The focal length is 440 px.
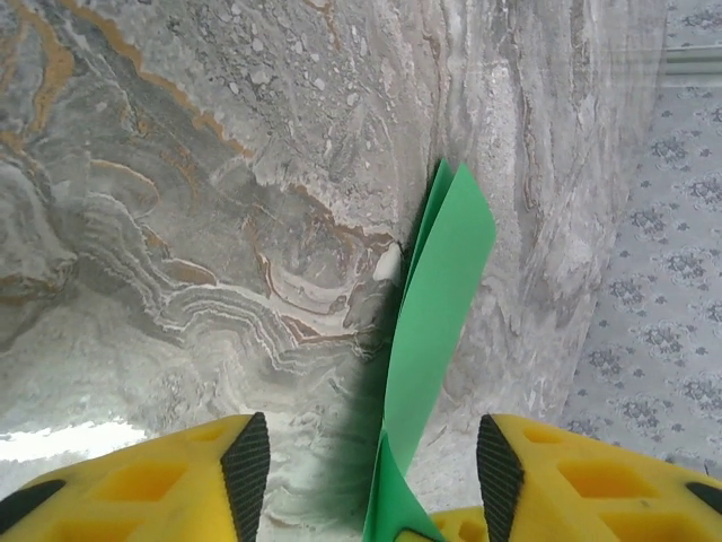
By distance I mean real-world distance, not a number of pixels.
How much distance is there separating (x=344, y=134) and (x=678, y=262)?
696mm

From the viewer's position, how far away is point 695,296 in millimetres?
639

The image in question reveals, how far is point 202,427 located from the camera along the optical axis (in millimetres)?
82

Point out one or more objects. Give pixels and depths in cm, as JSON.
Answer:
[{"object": "green paper", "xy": [446, 283], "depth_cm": 23.6}]

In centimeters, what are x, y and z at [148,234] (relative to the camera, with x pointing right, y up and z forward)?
(-5.2, 0.9, 10.5)

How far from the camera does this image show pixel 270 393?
0.501 feet

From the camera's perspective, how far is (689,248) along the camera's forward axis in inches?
25.65

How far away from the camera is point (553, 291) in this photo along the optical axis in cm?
43.6

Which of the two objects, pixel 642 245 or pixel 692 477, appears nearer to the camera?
pixel 692 477

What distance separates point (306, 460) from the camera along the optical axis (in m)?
0.179

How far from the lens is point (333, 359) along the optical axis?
0.578 feet

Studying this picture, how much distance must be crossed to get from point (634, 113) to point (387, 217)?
1.703 feet

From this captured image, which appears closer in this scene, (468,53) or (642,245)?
(468,53)

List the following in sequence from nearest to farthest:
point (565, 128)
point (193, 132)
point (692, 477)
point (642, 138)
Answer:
point (692, 477), point (193, 132), point (565, 128), point (642, 138)

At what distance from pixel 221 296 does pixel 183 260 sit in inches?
0.66

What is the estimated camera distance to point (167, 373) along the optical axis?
0.119 meters

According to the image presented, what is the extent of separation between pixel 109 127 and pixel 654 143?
2.672 ft

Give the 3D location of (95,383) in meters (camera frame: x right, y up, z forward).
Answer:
(-0.064, -0.026, 0.104)
